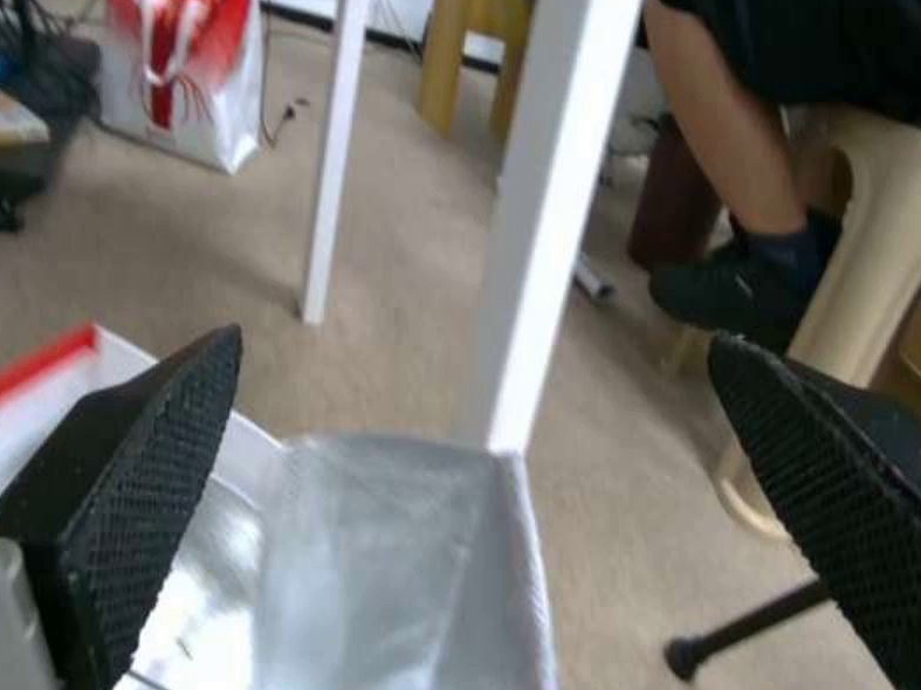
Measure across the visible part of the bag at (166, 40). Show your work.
True size ≈ 29.8 cm
Edge pixels: (109, 37), (261, 46)
Size in pixels = sqrt((261 - 109)^2 + (46 - 37)^2) = 152 px
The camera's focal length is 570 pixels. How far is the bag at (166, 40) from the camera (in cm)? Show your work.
Distance from the camera = focal length * true size / size in pixels = 570 * 29.8 / 152 = 111.8 cm
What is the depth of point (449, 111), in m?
1.97
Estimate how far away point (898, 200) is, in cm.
71.4
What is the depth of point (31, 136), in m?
0.88
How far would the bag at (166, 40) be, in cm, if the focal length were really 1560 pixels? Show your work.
Distance from the camera = focal length * true size / size in pixels = 1560 * 29.8 / 152 = 305.8 cm
